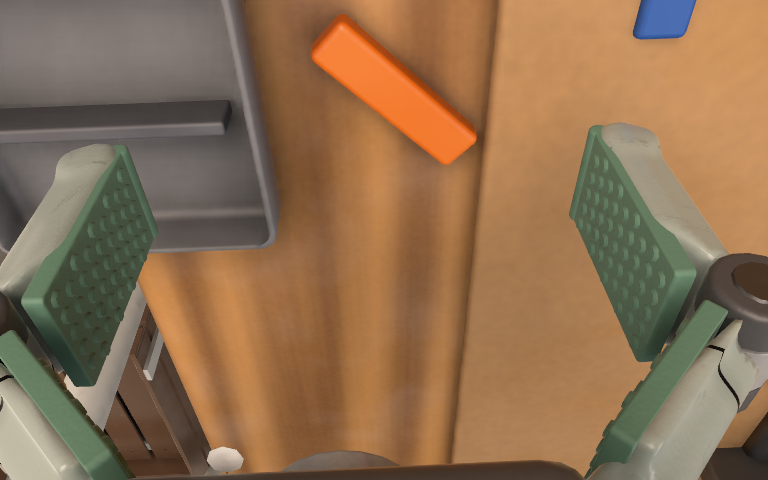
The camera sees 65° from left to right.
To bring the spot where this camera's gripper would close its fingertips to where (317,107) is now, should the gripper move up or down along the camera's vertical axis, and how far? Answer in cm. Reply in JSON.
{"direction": "up", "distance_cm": 2.3}

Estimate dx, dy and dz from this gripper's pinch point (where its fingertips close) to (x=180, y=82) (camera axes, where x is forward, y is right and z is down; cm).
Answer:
(2.1, -4.8, -2.7)

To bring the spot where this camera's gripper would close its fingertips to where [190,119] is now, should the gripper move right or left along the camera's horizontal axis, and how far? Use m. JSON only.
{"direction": "left", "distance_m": 0.044}

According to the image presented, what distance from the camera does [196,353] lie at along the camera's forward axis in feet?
0.78

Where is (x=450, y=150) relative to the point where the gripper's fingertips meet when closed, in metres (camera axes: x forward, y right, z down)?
(0.032, 0.023, -0.011)

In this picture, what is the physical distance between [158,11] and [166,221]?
0.07m

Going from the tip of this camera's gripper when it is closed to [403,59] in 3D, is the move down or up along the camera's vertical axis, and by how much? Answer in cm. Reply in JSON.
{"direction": "up", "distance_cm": 3.3}

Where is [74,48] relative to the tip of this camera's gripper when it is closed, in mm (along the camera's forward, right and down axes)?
(14, -71, -33)

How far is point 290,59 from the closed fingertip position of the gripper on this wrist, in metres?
0.04

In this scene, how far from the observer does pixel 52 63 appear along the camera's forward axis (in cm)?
15.2

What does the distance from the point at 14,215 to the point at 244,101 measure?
88 millimetres

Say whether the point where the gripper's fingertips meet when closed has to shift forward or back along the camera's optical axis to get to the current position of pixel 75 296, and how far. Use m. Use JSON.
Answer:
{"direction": "back", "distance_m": 0.031}

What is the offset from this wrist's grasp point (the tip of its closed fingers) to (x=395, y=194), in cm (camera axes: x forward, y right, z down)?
(5.2, 0.9, 0.0)

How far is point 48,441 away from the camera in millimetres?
77

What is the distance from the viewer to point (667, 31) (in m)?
0.15

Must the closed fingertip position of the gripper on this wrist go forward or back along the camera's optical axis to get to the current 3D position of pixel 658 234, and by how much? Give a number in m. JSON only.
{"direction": "back", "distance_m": 0.034}

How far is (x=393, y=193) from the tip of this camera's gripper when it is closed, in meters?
0.05

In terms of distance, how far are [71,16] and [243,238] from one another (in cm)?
7.1

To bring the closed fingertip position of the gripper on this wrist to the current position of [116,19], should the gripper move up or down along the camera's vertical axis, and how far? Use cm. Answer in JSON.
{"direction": "up", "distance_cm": 3.9}

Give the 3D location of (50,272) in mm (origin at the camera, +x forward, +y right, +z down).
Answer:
(99, -54, 5)
